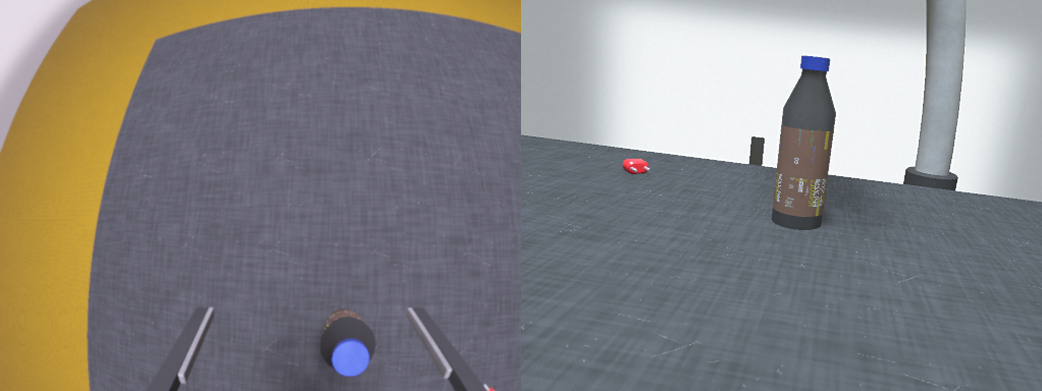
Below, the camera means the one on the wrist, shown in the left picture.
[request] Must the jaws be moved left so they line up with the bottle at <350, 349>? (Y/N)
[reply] N
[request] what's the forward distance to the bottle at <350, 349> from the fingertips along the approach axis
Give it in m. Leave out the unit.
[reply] 0.078
